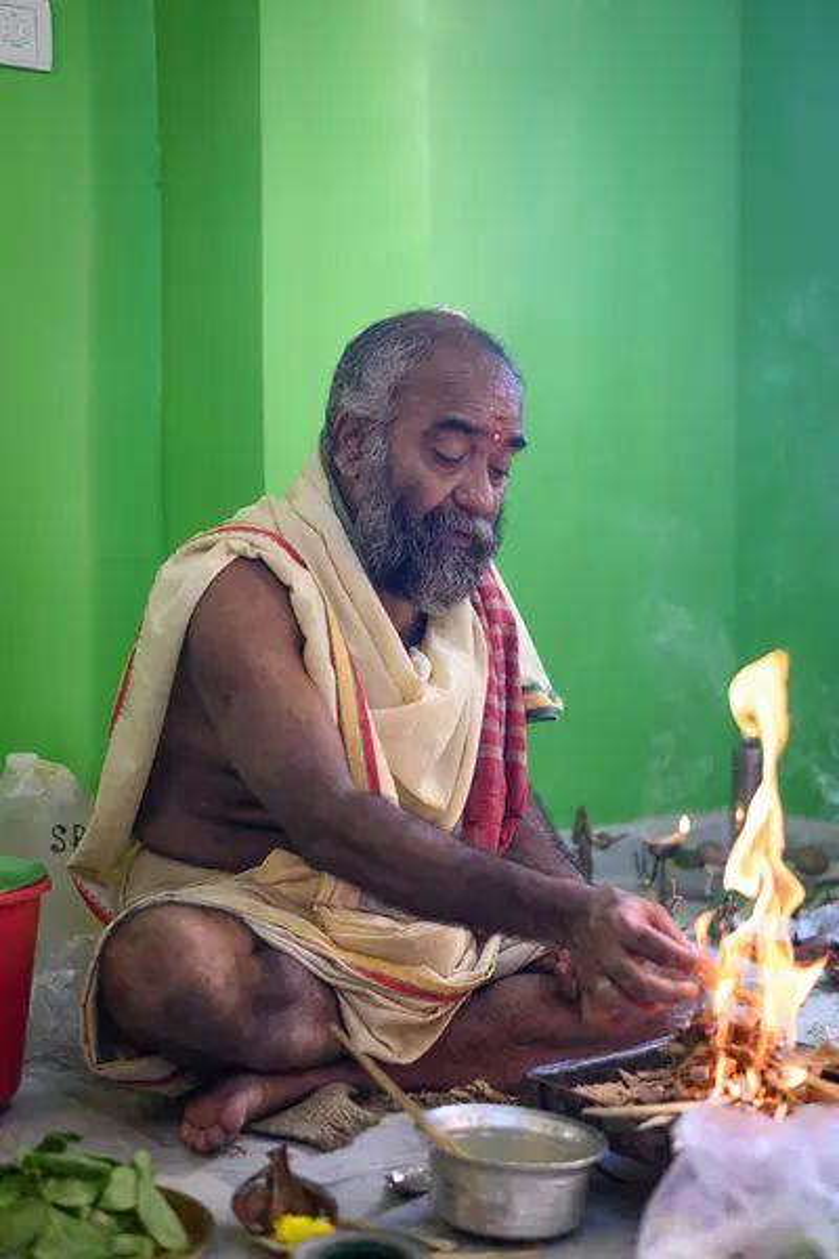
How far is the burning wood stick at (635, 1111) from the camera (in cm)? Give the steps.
Opposite edges: (583, 1108), (700, 1104)
Physical span parallel to the image plane ~ 19.0 cm
Apparent span = sqrt((700 - 583)**2 + (1108 - 1104)**2) = 117 px
Focal length ~ 1600 px
Depth = focal length * physical span / apparent span = 1600 * 19.0 / 117 = 259.8 cm
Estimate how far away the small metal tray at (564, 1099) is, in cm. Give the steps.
Opposite edges: (527, 1076), (669, 1160)
Physical span parallel to the image plane ~ 29.7 cm
Apparent span = sqrt((669 - 527)**2 + (1160 - 1076)**2) = 165 px
Depth = focal length * physical span / apparent span = 1600 * 29.7 / 165 = 288.0 cm
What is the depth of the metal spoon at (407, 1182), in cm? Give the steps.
Opposite edges: (385, 1182), (429, 1182)
Physical span parallel to the image plane ~ 7.7 cm
Apparent span = 429 - 385 = 44 px
Depth = focal length * physical span / apparent span = 1600 * 7.7 / 44 = 280.0 cm
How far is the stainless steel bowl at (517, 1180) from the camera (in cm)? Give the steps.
Opposite edges: (428, 1153), (605, 1153)
Physical span parallel to the image plane ~ 28.1 cm
Apparent span = 605 - 428 = 177 px
Depth = focal length * physical span / apparent span = 1600 * 28.1 / 177 = 254.0 cm
